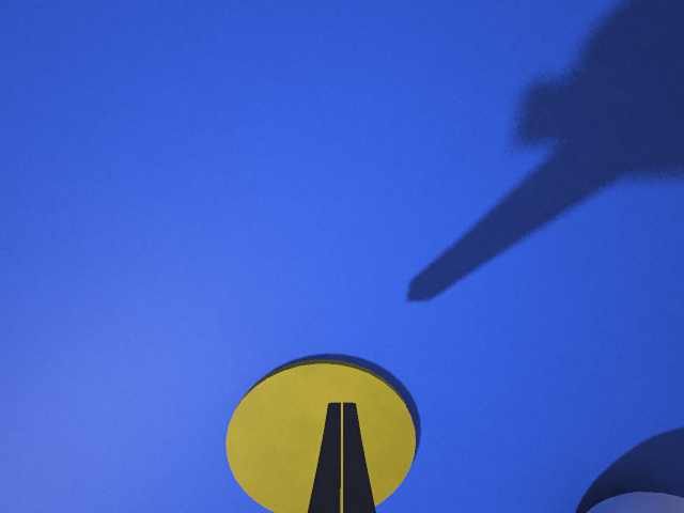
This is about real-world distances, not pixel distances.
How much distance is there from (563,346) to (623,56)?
0.443 feet

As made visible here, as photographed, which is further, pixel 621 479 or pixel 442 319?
pixel 621 479

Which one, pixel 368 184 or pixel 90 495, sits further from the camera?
pixel 90 495

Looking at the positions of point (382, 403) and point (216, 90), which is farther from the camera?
point (382, 403)

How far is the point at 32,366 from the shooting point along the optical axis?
15.7 cm

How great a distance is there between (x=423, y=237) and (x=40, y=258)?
0.175 metres

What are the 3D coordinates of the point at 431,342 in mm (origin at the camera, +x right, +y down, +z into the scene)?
(45, 44, 163)

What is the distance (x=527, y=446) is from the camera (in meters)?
0.180

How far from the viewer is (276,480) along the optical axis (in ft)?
0.571

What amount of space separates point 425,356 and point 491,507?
110mm

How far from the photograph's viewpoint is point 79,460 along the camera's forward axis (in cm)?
17.1

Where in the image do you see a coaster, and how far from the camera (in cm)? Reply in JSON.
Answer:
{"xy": [294, 429], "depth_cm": 16.7}

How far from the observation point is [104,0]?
0.403ft

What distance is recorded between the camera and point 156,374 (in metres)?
0.161

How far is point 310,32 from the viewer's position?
0.128 meters

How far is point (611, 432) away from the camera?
0.591 ft

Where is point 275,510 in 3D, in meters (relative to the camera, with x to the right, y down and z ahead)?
(-0.037, 0.142, 0.179)

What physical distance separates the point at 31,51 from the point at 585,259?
0.256 metres
